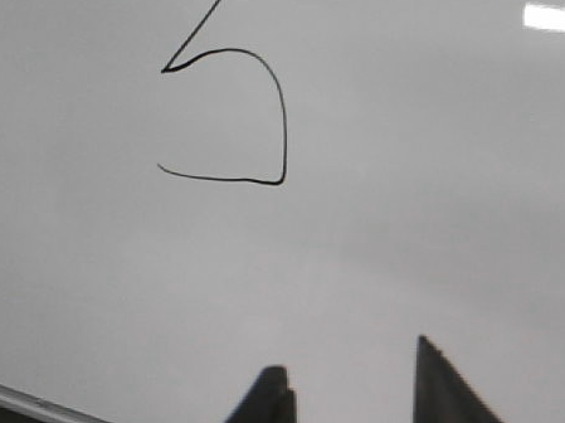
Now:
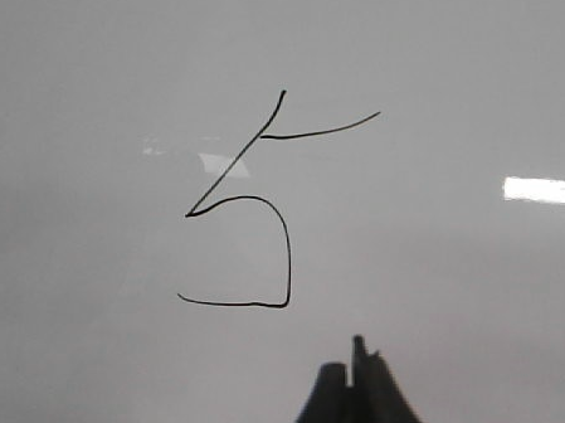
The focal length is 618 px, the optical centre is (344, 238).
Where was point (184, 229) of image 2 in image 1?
[161, 88]
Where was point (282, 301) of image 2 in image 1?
[277, 177]
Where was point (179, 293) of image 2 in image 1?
[160, 165]
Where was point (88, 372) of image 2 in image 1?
[67, 246]
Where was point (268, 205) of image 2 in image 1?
[258, 61]
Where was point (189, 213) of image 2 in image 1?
[165, 68]
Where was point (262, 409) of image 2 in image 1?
[257, 293]
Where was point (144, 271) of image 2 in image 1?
[118, 136]
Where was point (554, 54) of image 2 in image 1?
out of view
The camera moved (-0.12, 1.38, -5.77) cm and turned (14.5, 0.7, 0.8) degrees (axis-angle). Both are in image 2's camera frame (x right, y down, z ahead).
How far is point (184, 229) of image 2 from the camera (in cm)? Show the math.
Same point in image 1: (161, 88)
Lens distortion: small
Without the rotation = (161, 88) rotated by (-14.5, -0.7, -0.8) degrees = (157, 250)
Shift in x = 157 - 184 = -27 px
Pixels from centre = 157 - 344 = -187 px
Depth = (focal length * move right - pixels from centre * move ahead) / shift = (618 * (-0.12) - (-187) * (-5.77)) / (-27) = (-74.16 - 1078.99) / (-27) = -1153.15 / (-27) = 42.7 cm
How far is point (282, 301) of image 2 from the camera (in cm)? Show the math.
Same point in image 1: (277, 177)
Lens distortion: small
Without the rotation = (277, 177) rotated by (-14.5, -0.7, -0.8) degrees = (269, 335)
Shift in y = 335 - 301 = 34 px
Pixels from centre = 335 - 238 = 97 px
Depth = (focal length * move down - pixels from centre * move ahead) / shift = (618 * 1.38 - 97 * (-5.77)) / 34 = (852.84 - (-559.69)) / 34 = 1412.53 / 34 = 41.5 cm
